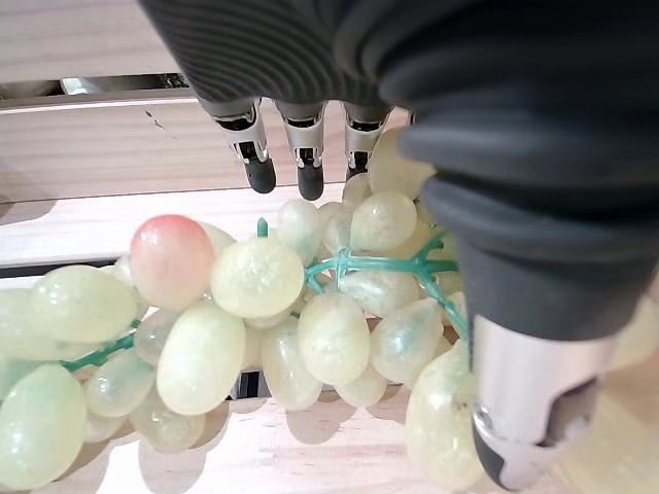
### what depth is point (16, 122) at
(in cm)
About 20.4 cm.

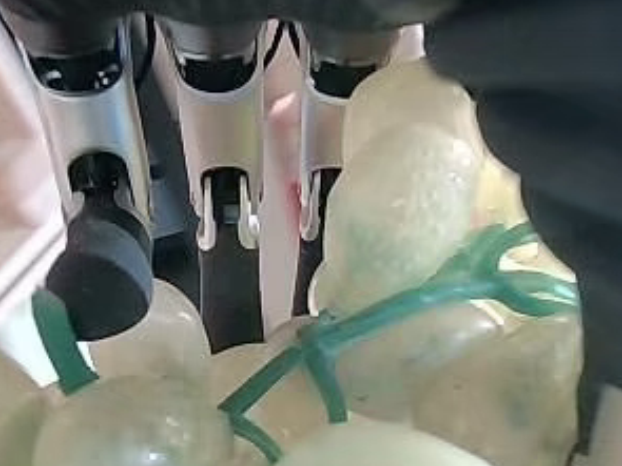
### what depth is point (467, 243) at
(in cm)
About 10.4 cm.

